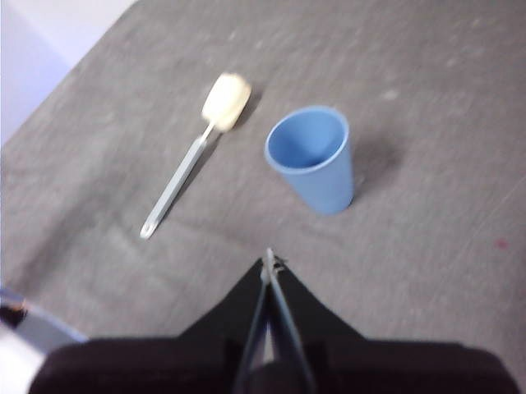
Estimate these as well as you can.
Fingertips to the ribbed light-blue plastic cup, what's the distance? Use a full sentence. The distance separating the ribbed light-blue plastic cup from the fingertips is 29.0 cm.
From the tips of the fingers, how far forward along the approach axis is the grey handle? Use a full sentence. The grey handle lies ahead of the gripper tips, along the gripper axis, by 37.4 cm.
Is the grey handle leftward or rightward of the gripper? Tell me briefly. The grey handle is positioned to the gripper's left.
